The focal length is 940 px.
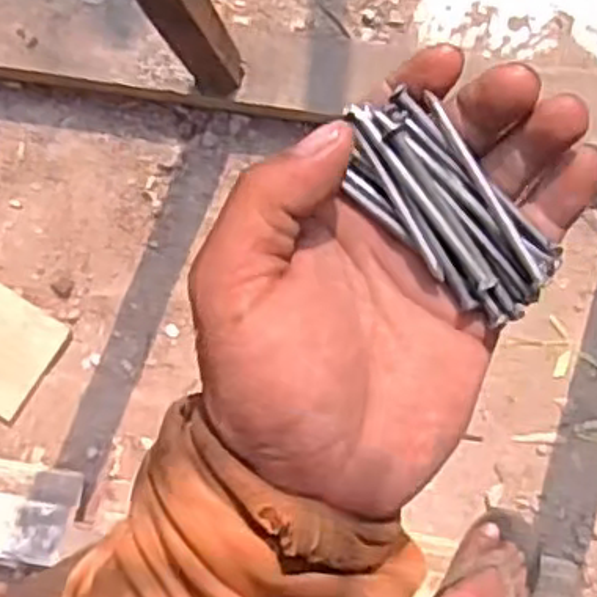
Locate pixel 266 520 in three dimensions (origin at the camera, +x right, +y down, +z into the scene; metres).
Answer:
(-0.008, 0.059, 0.259)

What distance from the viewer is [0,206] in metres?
1.445

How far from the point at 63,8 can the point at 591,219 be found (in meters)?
0.824

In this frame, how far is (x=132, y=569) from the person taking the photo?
273 millimetres

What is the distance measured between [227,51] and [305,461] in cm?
100.0

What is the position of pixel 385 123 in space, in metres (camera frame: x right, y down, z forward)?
(0.027, -0.053, 0.280)

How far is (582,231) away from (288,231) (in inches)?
46.23

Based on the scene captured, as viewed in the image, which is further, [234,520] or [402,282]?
[402,282]

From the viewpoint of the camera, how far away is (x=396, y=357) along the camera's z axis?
28.1 cm

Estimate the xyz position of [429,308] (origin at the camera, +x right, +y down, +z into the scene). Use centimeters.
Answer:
(4.0, 0.3, 28.7)

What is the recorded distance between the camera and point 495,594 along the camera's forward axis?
3.850 ft

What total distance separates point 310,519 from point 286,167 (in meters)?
0.096

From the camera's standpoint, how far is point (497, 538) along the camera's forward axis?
1228 mm

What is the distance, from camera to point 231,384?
257 millimetres

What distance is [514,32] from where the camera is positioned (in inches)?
54.16

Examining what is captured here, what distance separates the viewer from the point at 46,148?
1433 mm

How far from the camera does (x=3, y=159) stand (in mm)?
1446

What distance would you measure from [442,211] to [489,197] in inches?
0.58

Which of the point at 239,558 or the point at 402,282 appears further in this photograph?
the point at 402,282

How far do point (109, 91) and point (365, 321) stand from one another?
118.7 centimetres
